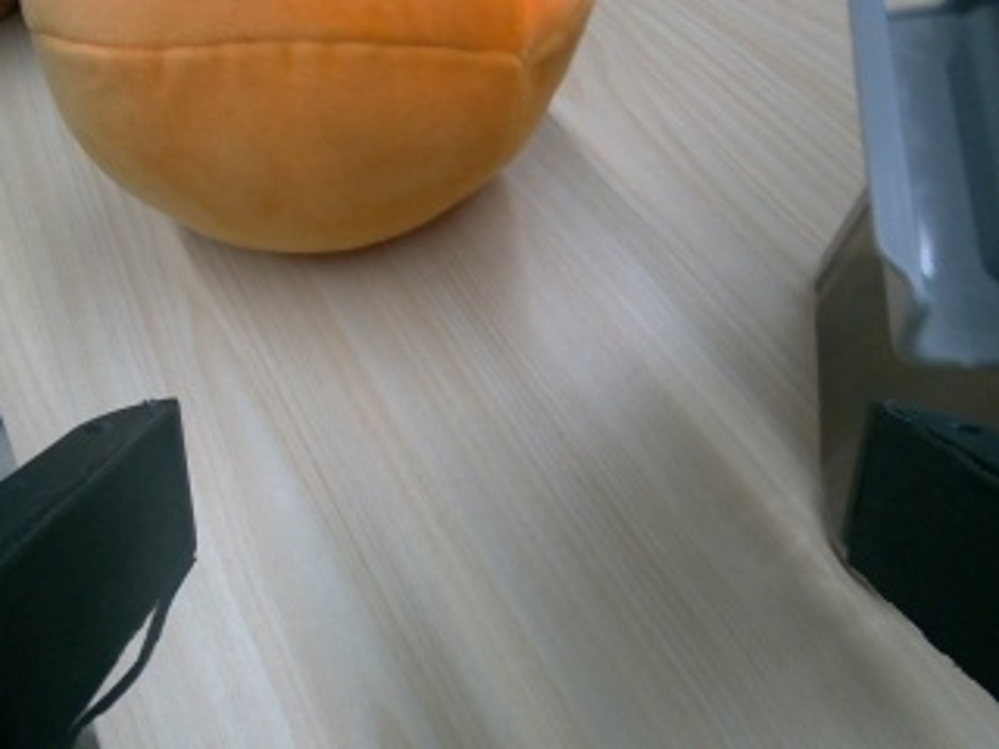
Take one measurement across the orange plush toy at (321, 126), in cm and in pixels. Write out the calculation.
Actual size ~ 12.5 cm
Endpoints: (70, 126), (532, 126)
Size in the image = 532 - 70 = 462 px
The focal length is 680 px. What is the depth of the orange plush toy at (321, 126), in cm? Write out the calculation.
Depth = focal length * actual size / size in the image = 680 * 12.5 / 462 = 18.4 cm
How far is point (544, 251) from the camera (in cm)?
24.2
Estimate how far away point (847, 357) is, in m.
0.201
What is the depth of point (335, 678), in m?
0.178
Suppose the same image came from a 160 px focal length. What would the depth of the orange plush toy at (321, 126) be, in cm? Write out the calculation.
Depth = focal length * actual size / size in the image = 160 * 12.5 / 462 = 4.3 cm
